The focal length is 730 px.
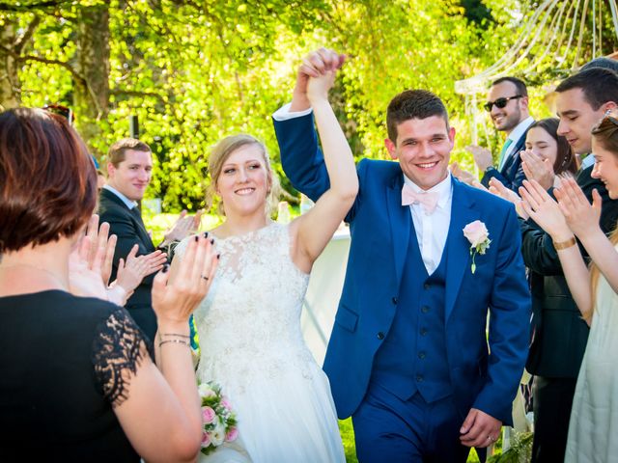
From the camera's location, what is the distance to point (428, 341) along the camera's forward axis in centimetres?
317

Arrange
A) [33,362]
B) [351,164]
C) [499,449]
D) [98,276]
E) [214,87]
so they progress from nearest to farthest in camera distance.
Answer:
[33,362]
[98,276]
[351,164]
[499,449]
[214,87]

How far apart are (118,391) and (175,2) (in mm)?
8584

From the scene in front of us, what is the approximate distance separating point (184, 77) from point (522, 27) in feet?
23.1

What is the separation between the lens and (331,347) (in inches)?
134

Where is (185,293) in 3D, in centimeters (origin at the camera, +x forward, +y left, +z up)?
(193, 32, -16)

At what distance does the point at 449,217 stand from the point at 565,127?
101 centimetres

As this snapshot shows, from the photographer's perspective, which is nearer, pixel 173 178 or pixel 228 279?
pixel 228 279

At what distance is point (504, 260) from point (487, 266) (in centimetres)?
10

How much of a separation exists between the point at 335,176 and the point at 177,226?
3103 millimetres

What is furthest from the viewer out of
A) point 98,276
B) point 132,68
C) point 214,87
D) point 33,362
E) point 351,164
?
point 132,68

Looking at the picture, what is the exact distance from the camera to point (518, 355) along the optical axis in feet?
10.5

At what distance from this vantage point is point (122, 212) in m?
5.82

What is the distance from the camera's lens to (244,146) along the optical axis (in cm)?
354

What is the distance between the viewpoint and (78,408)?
1.68 m

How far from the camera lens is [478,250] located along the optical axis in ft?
10.4

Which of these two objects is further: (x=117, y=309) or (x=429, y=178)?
(x=429, y=178)

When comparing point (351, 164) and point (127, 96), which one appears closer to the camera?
point (351, 164)

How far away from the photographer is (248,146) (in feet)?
11.7

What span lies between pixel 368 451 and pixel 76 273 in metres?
1.54

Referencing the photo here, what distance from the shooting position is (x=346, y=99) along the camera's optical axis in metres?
22.0

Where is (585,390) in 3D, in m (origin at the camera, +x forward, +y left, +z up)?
(3.04, -1.15, -0.66)

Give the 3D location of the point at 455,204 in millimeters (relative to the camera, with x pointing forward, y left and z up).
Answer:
(3311, -659, 124)
